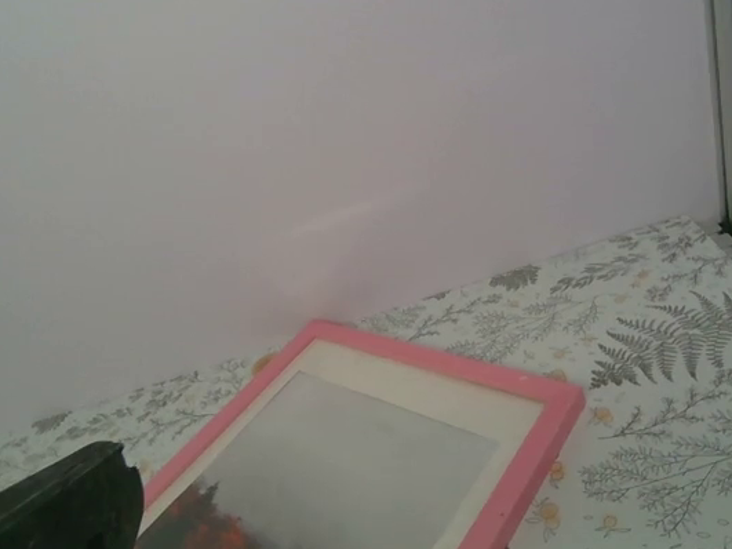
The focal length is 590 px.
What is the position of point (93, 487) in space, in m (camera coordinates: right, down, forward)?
(-0.036, 0.029, 0.082)

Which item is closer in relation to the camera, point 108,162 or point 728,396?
point 728,396

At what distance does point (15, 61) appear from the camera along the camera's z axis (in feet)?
1.774

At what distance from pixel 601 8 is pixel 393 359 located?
0.381 metres

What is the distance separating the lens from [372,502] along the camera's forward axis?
0.466m

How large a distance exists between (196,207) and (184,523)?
300mm

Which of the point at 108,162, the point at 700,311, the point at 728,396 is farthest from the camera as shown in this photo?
the point at 108,162

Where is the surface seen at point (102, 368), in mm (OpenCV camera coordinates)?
(-319, 115, 745)

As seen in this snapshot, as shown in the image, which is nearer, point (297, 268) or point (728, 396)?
point (728, 396)

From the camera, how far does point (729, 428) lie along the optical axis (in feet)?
1.335

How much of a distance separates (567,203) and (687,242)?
12.7 cm

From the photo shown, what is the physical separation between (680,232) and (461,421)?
0.320 metres

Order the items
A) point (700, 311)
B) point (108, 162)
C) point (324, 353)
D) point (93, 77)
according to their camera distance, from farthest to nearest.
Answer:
point (324, 353), point (108, 162), point (93, 77), point (700, 311)

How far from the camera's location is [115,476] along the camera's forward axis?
8.8 cm

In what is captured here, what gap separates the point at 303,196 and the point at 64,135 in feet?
0.760

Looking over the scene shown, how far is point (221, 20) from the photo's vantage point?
0.519 meters

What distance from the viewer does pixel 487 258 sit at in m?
0.657

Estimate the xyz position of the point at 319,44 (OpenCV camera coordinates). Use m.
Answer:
(-0.041, -0.206, 0.530)

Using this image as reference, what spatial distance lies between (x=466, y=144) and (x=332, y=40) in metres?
0.161

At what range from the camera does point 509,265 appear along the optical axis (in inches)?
26.05

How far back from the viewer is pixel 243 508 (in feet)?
1.698

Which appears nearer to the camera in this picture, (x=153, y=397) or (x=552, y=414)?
(x=552, y=414)

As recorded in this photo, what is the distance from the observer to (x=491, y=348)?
1.880ft
